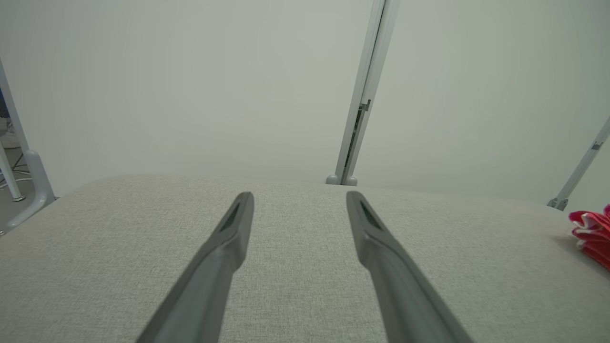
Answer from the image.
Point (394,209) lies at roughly 39.9 cm from the camera.
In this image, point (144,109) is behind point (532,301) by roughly 41.0 cm.
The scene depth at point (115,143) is 69.4 cm.
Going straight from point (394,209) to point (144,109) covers 71.9 cm.
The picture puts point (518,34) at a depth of 67.4 cm.
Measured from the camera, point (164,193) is 35.5 cm away.
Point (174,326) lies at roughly 5.3 cm from the camera.
